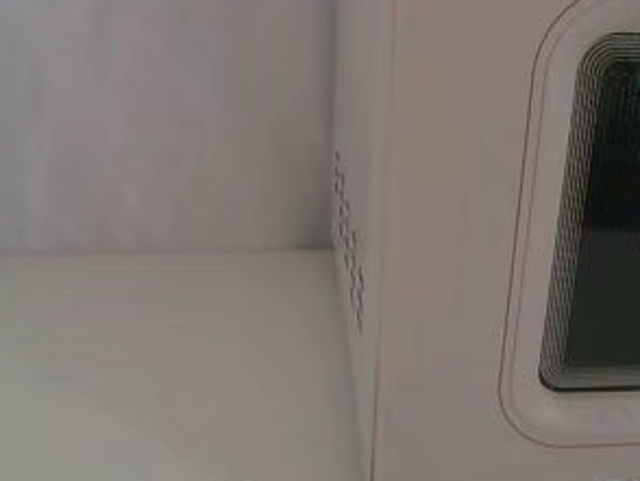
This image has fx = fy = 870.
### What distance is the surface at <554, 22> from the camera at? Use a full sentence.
From the lens, the surface at <554, 22> is about 24.1 cm away.

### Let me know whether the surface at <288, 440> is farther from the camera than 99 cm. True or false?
False

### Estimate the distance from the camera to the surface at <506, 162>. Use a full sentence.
The z-distance from the camera to the surface at <506, 162> is 25.9 cm.

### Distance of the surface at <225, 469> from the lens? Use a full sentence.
The image puts the surface at <225, 469> at a depth of 38.8 cm.

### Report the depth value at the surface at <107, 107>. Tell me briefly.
The depth at the surface at <107, 107> is 54.0 cm.

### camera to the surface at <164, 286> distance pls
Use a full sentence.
The surface at <164, 286> appears at a camera distance of 53.5 cm.

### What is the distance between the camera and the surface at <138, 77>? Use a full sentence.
From the lens, the surface at <138, 77> is about 53.2 cm away.

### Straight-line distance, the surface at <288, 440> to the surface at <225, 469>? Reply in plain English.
Straight-line distance, the surface at <288, 440> to the surface at <225, 469>: 3.4 cm.

